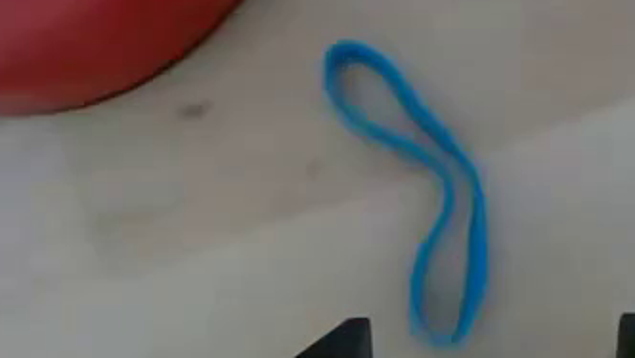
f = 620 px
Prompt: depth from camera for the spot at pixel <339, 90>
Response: 14.9 centimetres

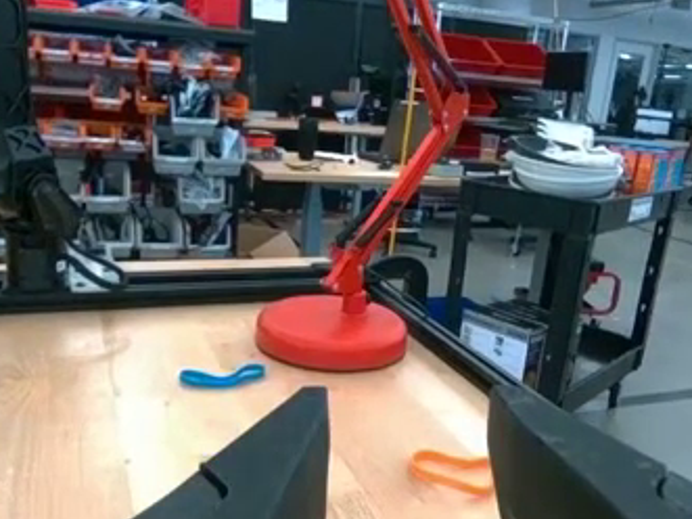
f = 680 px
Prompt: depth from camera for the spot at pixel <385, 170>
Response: 258.1 centimetres

